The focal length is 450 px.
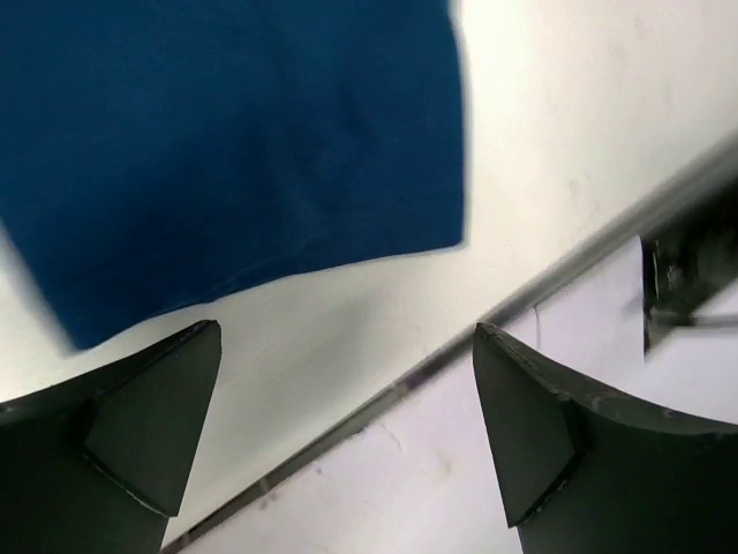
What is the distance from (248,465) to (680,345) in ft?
1.17

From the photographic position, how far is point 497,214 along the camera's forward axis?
9.71 inches

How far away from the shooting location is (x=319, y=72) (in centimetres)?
17.8

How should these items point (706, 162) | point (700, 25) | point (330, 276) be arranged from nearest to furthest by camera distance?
point (330, 276)
point (700, 25)
point (706, 162)

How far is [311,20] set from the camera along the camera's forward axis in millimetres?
169

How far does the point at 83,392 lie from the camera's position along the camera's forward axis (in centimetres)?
8.7

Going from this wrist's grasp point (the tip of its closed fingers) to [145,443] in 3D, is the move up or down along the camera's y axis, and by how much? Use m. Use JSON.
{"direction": "down", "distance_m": 0.020}

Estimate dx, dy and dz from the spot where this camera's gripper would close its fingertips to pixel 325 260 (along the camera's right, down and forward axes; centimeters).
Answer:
(-1.1, -2.7, 6.4)

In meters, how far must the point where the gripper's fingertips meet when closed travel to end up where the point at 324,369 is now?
0.10

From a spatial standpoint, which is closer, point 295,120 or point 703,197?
point 295,120

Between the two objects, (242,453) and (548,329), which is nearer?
(242,453)

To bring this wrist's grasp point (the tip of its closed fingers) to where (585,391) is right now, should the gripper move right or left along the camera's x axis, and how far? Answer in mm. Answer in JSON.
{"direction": "right", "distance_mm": 49}

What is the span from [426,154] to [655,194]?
0.18 meters

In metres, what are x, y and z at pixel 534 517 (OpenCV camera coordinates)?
(0.037, 0.050, 0.096)

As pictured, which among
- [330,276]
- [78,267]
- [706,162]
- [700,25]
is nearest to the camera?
[78,267]

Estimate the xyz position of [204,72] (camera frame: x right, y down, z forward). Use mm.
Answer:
(-56, -76, 163)

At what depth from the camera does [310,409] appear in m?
0.25

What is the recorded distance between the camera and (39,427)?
0.07 metres

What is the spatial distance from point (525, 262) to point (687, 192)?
13.6cm

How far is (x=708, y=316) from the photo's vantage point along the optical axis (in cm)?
36.8

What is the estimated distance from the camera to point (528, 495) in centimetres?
9.9

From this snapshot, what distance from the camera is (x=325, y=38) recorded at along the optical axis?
0.17m

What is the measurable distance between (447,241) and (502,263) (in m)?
0.04

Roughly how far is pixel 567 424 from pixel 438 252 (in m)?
0.17

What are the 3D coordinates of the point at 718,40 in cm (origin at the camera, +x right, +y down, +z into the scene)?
(21.1, -14.1, 26.4)

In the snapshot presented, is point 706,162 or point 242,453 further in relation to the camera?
point 706,162

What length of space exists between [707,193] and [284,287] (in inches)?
11.63
